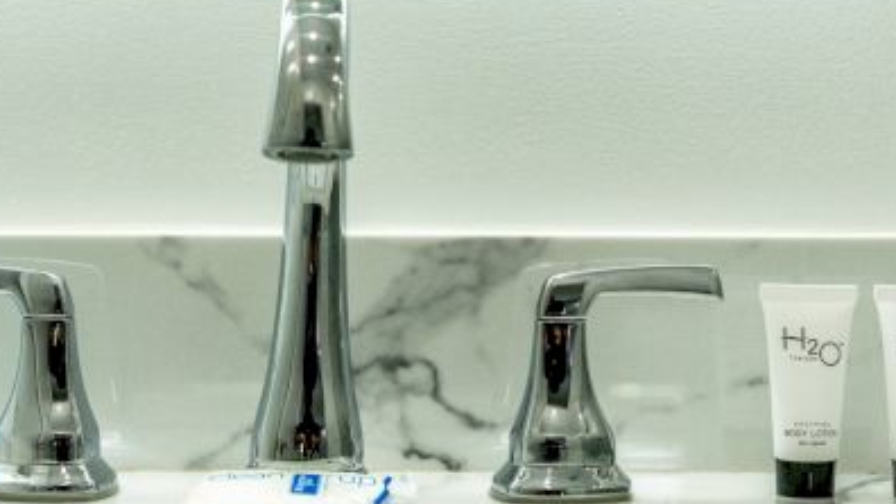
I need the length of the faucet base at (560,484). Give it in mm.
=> 53 mm.
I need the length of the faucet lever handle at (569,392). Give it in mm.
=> 100 mm.
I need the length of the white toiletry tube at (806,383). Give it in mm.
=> 83 mm.
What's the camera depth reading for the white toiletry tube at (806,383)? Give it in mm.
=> 872 mm.
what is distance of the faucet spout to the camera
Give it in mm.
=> 894 mm.
